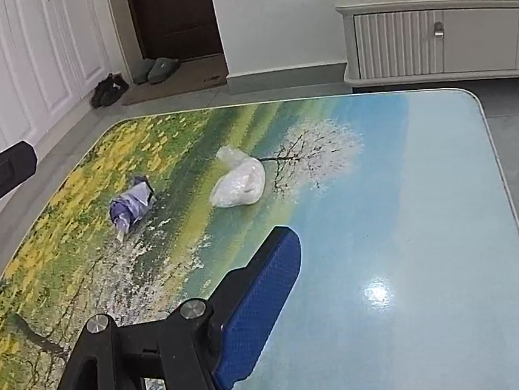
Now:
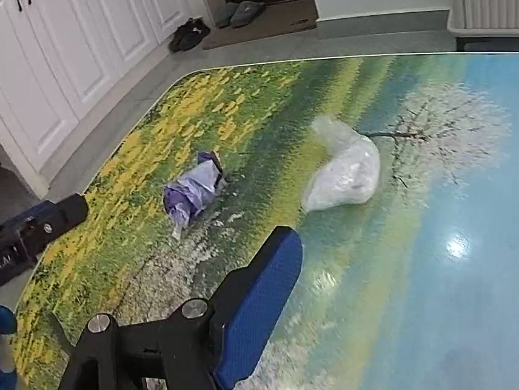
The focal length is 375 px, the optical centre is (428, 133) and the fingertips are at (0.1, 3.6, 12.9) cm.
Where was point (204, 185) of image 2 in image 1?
[140, 200]
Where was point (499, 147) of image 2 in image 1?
[352, 161]
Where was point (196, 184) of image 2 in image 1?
[134, 199]
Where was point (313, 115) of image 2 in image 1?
[219, 148]
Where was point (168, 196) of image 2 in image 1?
[114, 207]
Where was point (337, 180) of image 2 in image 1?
[233, 185]
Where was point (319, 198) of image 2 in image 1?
[221, 198]
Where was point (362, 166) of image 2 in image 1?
[251, 176]
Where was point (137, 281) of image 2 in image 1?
[90, 276]
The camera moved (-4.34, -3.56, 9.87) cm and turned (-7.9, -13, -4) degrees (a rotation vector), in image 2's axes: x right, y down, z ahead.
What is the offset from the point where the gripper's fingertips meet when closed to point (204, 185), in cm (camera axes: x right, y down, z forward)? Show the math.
Same point in image 1: (140, 200)
Lens distortion: too large to triangulate
Depth by eye ≈ 25.1 cm
Right of the camera ≈ -17.4 cm
Down from the camera ≈ 4.0 cm
Offset = (right, down, depth) - fingertips = (-17.4, 4.0, 25.1) - (0.1, 3.6, 12.9) = (-17.5, 0.4, 12.2) cm
Between the fingers? no
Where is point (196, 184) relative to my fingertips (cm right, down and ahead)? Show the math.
Same point in image 1: (134, 199)
Lens distortion: too large to triangulate
Depth by eye ≈ 24.5 cm
Right of the camera ≈ -17.7 cm
Down from the camera ≈ 3.9 cm
Offset = (right, down, depth) - fingertips = (-17.7, 3.9, 24.5) - (0.1, 3.6, 12.9) = (-17.8, 0.3, 11.6) cm
Between the fingers? no
